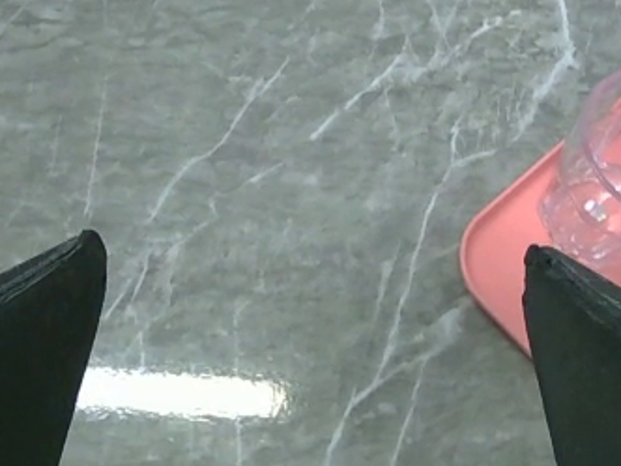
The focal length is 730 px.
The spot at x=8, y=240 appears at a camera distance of 394mm.
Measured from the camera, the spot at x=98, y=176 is 410mm away.
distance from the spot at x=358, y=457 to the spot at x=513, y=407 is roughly 83mm
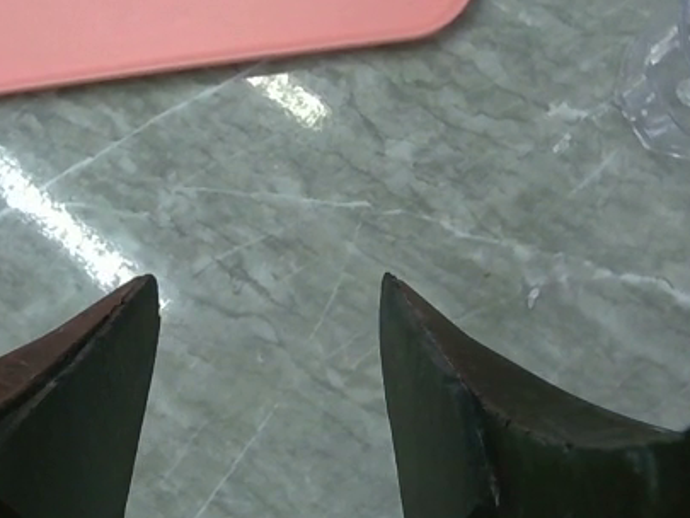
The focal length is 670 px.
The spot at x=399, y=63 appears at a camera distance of 311mm.
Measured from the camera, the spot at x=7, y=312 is 322mm away.
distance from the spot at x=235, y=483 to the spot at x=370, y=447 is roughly 65mm
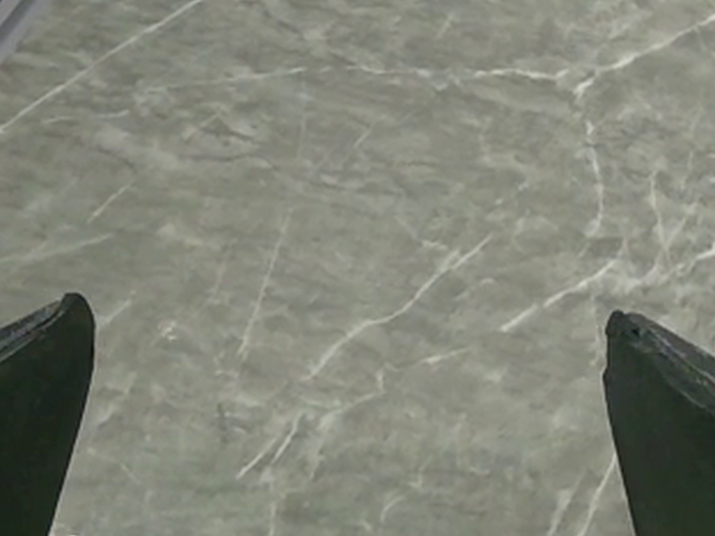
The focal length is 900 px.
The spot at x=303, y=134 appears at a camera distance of 504mm.
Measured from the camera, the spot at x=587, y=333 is 461mm away.
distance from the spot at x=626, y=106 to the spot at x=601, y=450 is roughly 227mm
